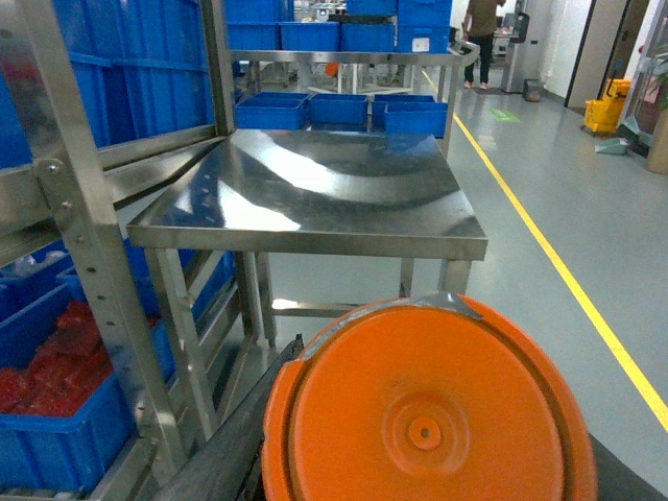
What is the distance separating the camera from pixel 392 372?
66 mm

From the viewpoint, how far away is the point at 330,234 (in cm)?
63.4

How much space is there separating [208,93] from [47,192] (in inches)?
28.55

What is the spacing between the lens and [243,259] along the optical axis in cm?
131.3

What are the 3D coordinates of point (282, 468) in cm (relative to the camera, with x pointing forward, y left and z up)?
(6.2, 0.9, -3.1)

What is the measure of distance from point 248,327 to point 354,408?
4.794 ft

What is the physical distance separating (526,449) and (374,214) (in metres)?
0.637

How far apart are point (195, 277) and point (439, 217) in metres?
0.456

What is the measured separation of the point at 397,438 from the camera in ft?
0.210

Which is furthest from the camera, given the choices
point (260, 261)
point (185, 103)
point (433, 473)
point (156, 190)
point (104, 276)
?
point (260, 261)

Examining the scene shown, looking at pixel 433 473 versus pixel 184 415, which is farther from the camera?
pixel 184 415

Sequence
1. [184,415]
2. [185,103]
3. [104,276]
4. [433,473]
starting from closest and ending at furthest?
[433,473]
[104,276]
[184,415]
[185,103]

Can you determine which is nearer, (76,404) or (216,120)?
(76,404)

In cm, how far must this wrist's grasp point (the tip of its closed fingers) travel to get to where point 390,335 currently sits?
3.7

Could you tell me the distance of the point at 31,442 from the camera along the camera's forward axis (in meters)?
0.673

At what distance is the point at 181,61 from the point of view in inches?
38.12

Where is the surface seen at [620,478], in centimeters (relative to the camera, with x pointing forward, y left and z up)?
(6.6, -4.4, -3.4)

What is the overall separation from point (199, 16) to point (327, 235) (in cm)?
74.1

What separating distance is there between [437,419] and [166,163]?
83.7 centimetres

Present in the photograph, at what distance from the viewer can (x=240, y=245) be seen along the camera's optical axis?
0.640m

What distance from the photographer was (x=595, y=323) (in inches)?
67.03

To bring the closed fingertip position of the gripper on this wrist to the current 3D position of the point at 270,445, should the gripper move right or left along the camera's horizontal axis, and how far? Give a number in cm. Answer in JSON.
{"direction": "left", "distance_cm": 2.0}

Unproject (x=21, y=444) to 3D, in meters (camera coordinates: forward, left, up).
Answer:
(0.672, 0.514, -0.295)

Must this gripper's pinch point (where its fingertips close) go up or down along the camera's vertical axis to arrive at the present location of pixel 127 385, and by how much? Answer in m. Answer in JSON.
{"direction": "down", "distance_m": 0.193}

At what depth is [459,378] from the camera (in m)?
0.064

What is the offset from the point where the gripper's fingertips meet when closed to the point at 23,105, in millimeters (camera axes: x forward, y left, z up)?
(367, 366, 197)

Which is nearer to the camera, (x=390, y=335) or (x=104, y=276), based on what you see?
(x=390, y=335)
